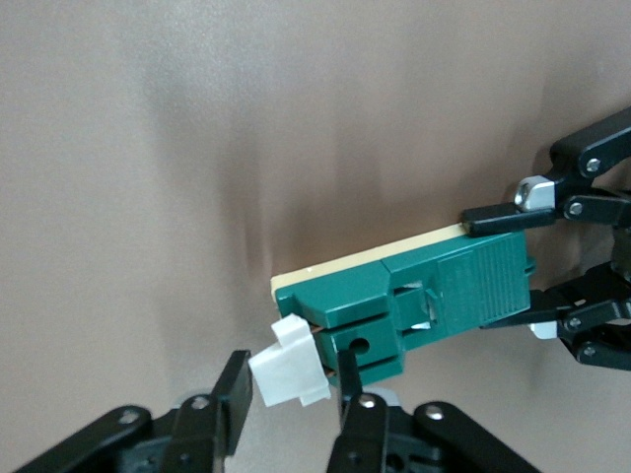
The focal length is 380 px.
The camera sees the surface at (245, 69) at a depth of 6 inches.
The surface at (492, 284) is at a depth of 7 inches.
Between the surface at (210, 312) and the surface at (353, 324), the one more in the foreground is the surface at (353, 324).
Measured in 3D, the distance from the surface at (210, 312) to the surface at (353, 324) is 3 inches.
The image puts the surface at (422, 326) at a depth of 7 inches.
